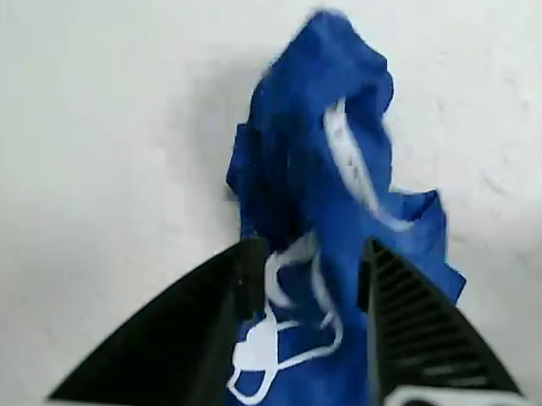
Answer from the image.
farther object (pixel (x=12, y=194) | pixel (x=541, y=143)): pixel (x=12, y=194)
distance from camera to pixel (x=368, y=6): 12.8 inches
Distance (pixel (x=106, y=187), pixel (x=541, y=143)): 10.8 inches
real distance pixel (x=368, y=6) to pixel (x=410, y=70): 2.1 inches
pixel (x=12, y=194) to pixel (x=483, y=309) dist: 12.1 inches
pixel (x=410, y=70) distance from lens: 12.4 inches
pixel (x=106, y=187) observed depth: 13.1 inches
